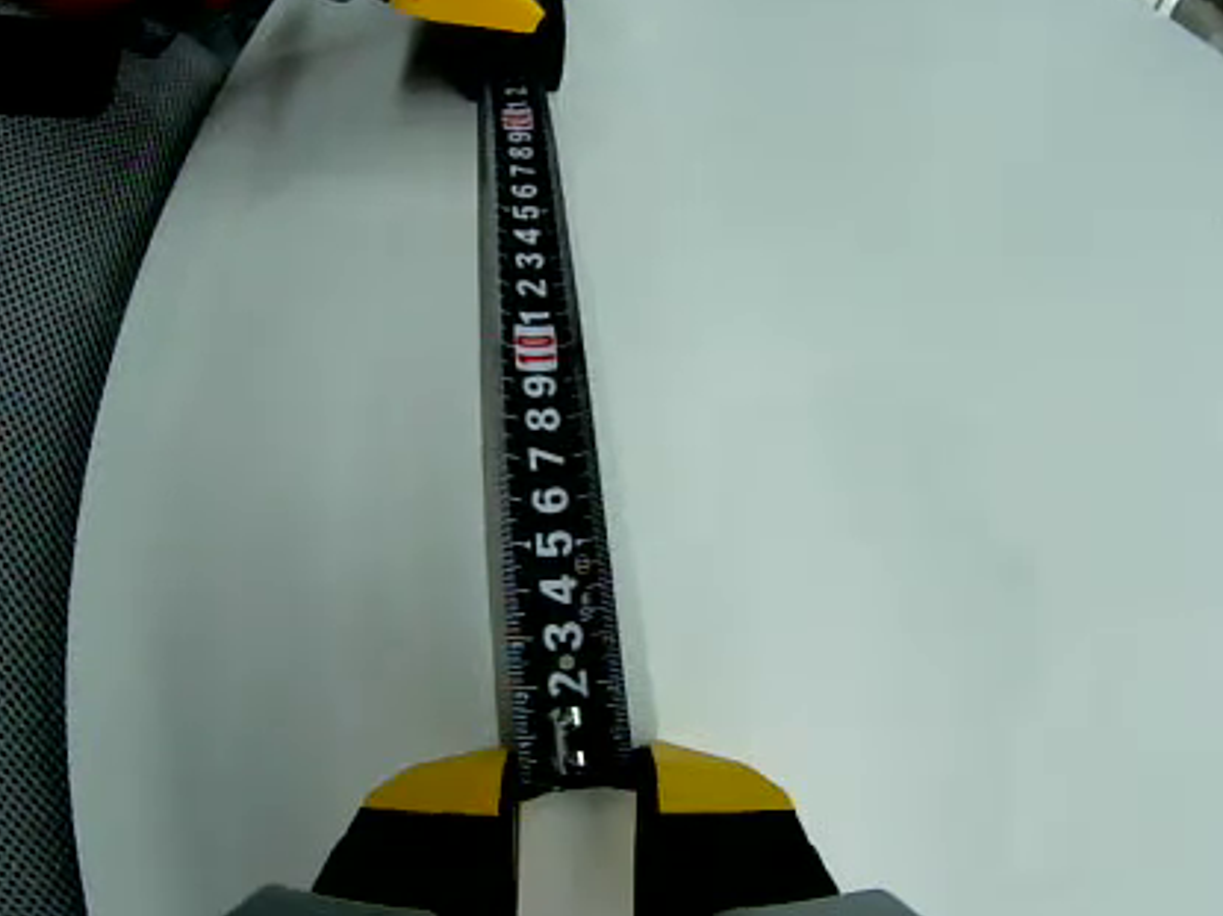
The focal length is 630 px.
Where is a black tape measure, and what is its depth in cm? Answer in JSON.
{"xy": [561, 661], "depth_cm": 11.3}
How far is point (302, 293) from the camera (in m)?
0.179
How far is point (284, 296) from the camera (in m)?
0.179
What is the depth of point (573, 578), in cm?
12.1
